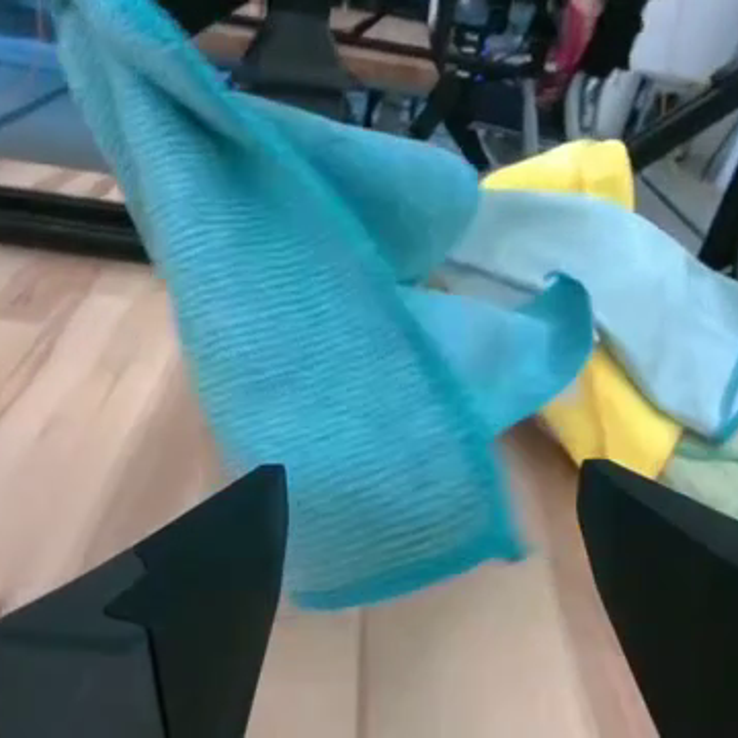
Q1. Is it a move to the right to line the TCP up with the cloth located at (365, 376)?
A1. No.

Q2. Relative to the hand, does the light blue microfiber towel located at (683, 318) fall on the left or right?
A2. The light blue microfiber towel located at (683, 318)? right.

Q3. Distance from the jaw tips to the light blue microfiber towel located at (683, 318) along the approach axis (m)? No need to be exact.
A3. 0.33 meters.

Q4. How far away along the pointing direction is the cloth located at (365, 376) from the gripper fingertips (m)? No need to be exact.
A4. Approx. 0.04 meters.

